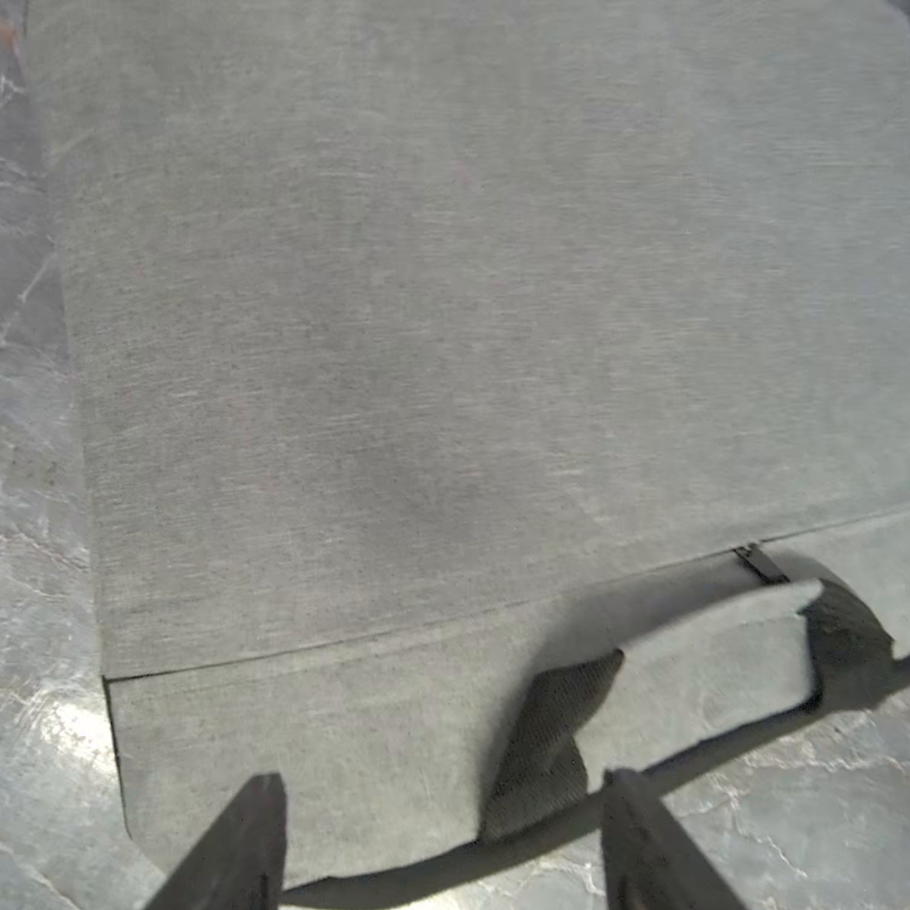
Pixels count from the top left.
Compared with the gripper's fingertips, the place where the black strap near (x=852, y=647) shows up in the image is higher.
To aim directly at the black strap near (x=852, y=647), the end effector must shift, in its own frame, down.
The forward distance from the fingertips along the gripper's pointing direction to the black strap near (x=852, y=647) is 11.2 cm.
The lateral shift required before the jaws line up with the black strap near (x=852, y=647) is 17.3 cm to the right.
